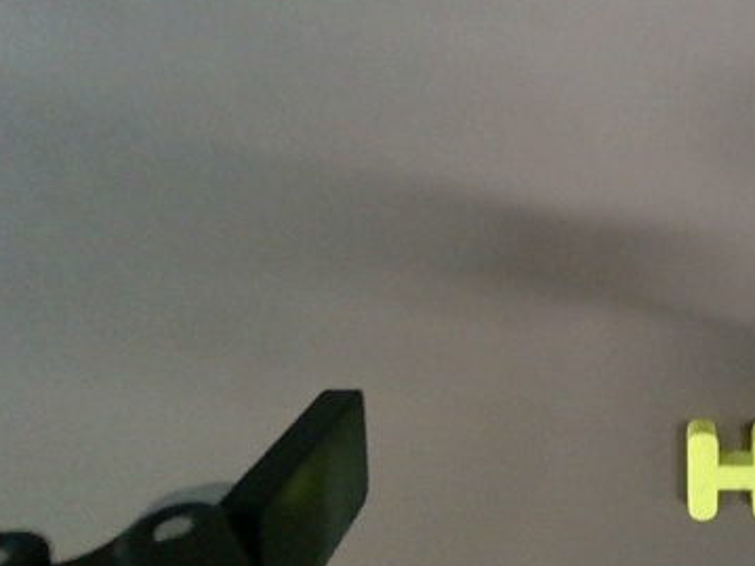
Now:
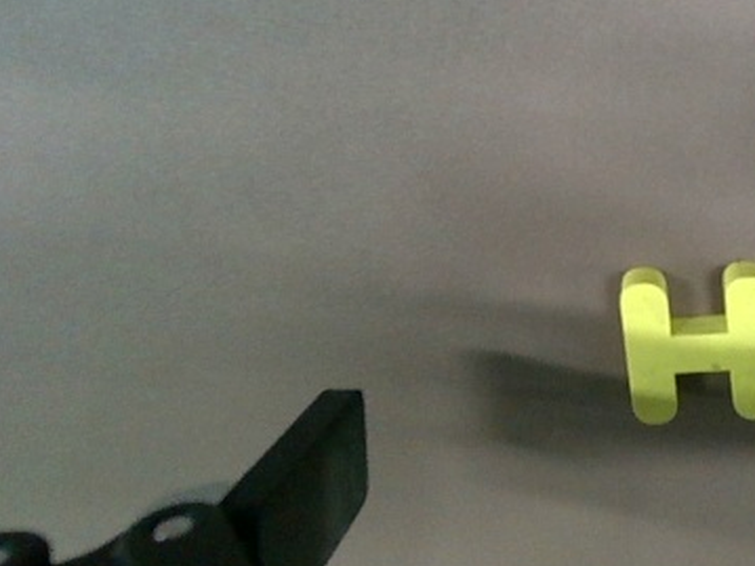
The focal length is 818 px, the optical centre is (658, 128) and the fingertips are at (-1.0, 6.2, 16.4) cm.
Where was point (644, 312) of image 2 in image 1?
[702, 451]
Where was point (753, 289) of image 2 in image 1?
out of view
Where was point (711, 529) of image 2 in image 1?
out of view
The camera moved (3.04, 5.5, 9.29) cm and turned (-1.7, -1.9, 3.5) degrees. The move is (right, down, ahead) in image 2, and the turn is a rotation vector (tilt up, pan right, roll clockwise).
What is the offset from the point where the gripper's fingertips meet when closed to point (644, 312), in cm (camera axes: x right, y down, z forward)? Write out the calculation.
In image 1: (702, 451)
Lens distortion: small
With the camera's turn undone = (702, 451) rotated by (1.7, 1.9, -3.5) degrees = (747, 420)
Parallax in y = 420 - 312 = 108 px
Pixels from centre = 420 - 128 = 292 px
Depth = (focal length * move down - pixels from centre * move ahead) / parallax = (818 * 5.5 - 292 * 9.29) / 108 = (4499 - 2712.68) / 108 = 1786.32 / 108 = 16.5 cm
Right of the camera = (x - centre x) * depth / focal length = (644 - 658) * 16.5 / 818 = -0.3 cm
Down from the camera = (y - centre y) * depth / focal length = (312 - 128) * 16.5 / 818 = 3.7 cm
From the fingertips = (right, down, depth) - fingertips = (-0.3, 3.7, 16.5) - (-1.0, 6.2, 16.4) = (0.7, -2.5, 0.1) cm
Between the fingers? no
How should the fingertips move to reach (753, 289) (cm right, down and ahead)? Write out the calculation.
In image 1: out of view, so can't triangulate
Estimated depth ~ 15.6 cm
Right of the camera = (x - centre x) * depth / focal length = (753 - 658) * 15.6 / 818 = 1.8 cm
Down from the camera = (y - centre y) * depth / focal length = (289 - 128) * 15.6 / 818 = 3.1 cm
From the fingertips = (right, down, depth) - fingertips = (1.8, 3.1, 15.6) - (-1.0, 6.2, 16.4) = (2.8, -3.1, -0.8) cm
Between the fingers? no
